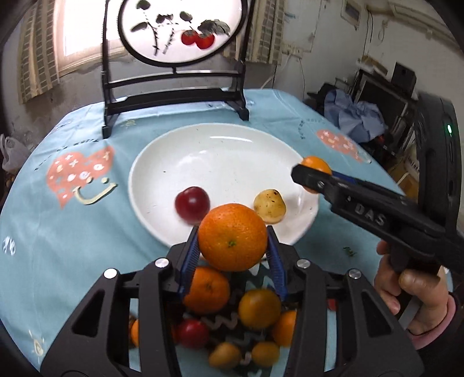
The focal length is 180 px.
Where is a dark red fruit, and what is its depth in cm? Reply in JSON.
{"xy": [192, 202], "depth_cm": 17.8}
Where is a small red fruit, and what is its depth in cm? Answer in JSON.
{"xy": [205, 41], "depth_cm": 30.7}
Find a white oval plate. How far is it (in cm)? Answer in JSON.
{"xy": [234, 161], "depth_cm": 29.1}
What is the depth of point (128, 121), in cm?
36.4
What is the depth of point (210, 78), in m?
0.93
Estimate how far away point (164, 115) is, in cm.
39.7
